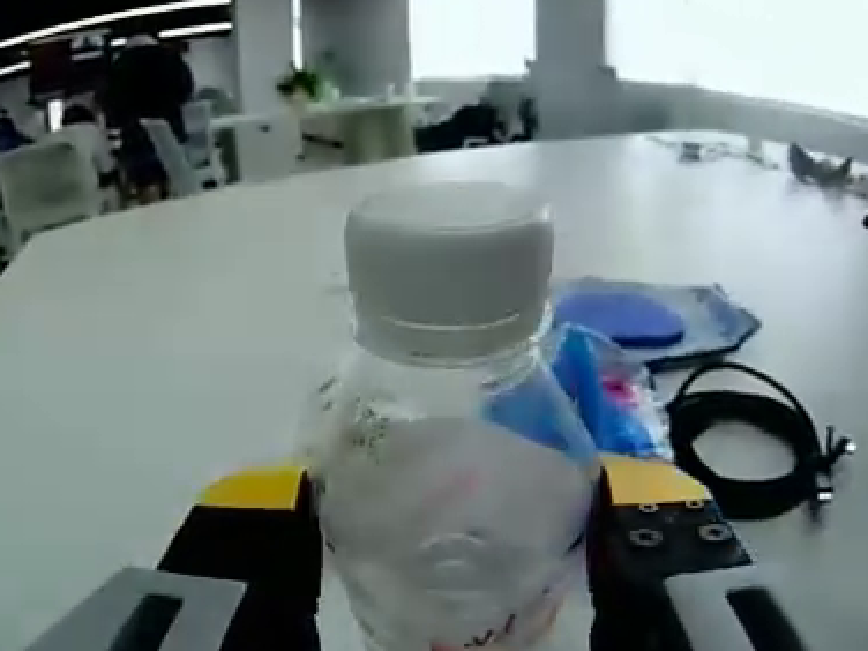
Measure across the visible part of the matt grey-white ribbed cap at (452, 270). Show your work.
Physical size ≈ 3.2 cm
Endpoints: (347, 270), (550, 270)
Size in pixels = 550 − 347 = 203 px
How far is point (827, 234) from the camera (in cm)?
57.1
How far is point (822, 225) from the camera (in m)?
0.614
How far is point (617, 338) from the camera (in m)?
0.342
